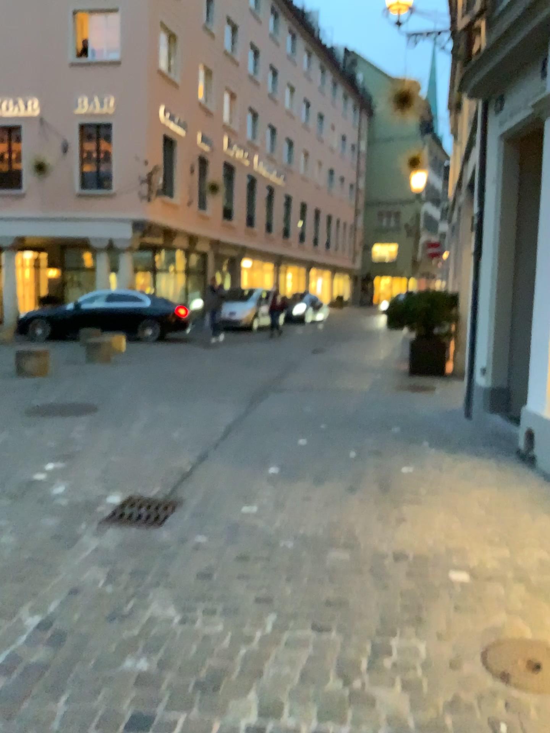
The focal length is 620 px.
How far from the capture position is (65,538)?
329cm

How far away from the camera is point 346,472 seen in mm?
4555

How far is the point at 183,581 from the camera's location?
283cm

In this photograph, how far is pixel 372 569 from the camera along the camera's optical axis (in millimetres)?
2930

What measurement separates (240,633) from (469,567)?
122cm

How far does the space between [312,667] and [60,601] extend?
1151 millimetres

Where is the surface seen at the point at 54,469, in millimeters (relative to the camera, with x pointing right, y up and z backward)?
(-1592, -807, -4469)

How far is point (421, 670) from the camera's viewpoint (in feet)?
6.97

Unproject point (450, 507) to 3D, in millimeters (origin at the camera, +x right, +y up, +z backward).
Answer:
(1085, -916, -3801)

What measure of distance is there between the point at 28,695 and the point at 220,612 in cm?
79

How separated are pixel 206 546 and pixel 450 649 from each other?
4.56ft

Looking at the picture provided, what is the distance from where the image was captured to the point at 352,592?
8.87ft

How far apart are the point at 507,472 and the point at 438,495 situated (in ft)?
2.70

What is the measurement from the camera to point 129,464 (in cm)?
472

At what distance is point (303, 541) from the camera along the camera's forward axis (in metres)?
3.28

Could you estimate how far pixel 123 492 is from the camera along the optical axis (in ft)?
13.4

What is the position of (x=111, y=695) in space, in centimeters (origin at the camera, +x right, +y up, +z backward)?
(-52, -108, -197)
